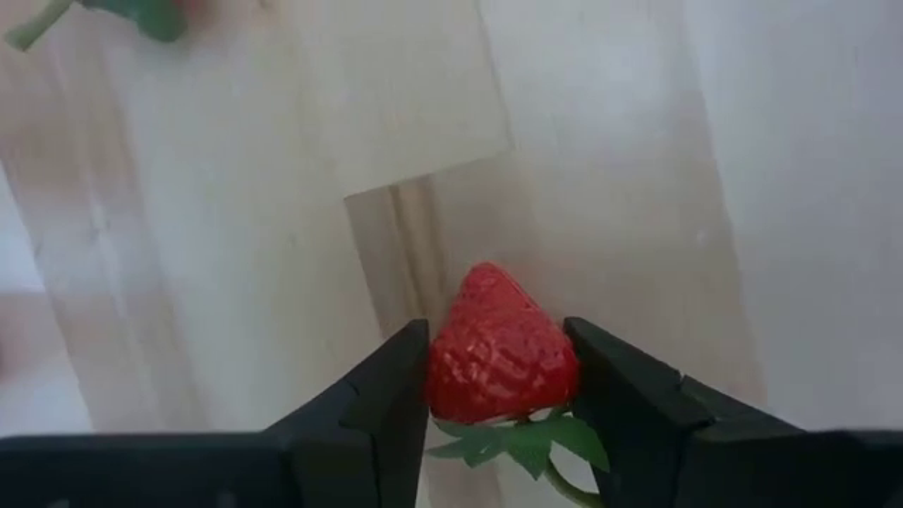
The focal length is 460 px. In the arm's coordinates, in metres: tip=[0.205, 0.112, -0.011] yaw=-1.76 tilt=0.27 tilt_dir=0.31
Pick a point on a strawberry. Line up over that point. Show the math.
Strawberry: at (502, 359)
Where the gripper would land: (497, 334)
Gap right in the image ≈ 0.002 m
Gap up in the image ≈ 0.001 m
Image right, in the arm's axes = (cos(yaw), sin(yaw)) = (cos(-1.76), sin(-1.76)) = (-0.188, -0.982)
Image up, in the arm's axes = (-sin(yaw), cos(yaw)) = (0.982, -0.188)
Move = gap right × image right + gap up × image up = 0.002 × (-0.188, -0.982) + 0.001 × (0.982, -0.188) = (0.001, -0.002) m
Target = tip + move = (0.205, 0.112) + (0.001, -0.002) = (0.206, 0.110) m
Distance to move = √(0.001² + (-0.002)²) = 0.002 m
Lined up to begin with (within 0.02 m)? 0.002 < 0.02, so yes
